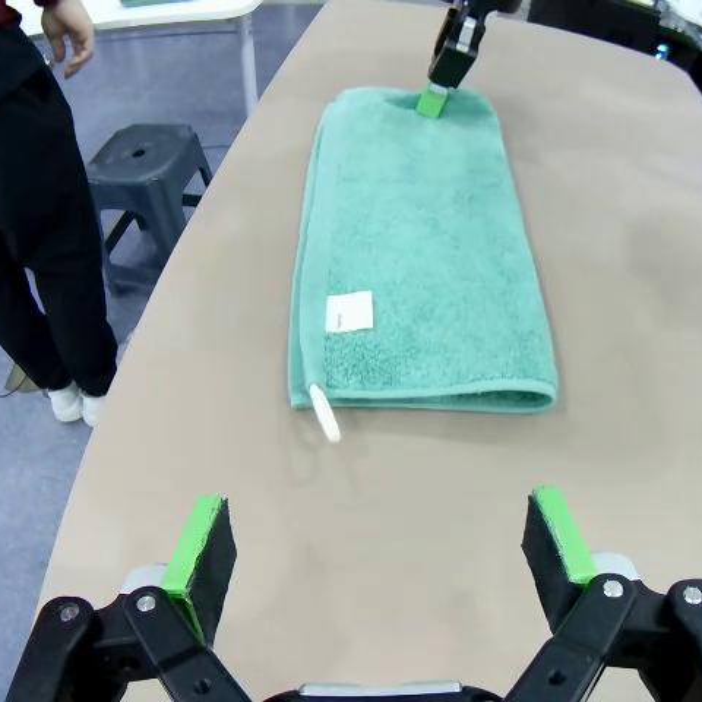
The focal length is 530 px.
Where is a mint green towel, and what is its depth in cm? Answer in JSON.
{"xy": [411, 211], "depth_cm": 40.1}
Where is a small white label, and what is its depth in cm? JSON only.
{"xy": [348, 313], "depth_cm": 34.6}
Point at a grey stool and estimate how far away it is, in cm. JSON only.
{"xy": [141, 171], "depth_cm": 114.1}
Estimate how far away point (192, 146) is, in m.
1.247
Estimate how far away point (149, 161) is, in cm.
116.6
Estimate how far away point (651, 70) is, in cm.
66.1
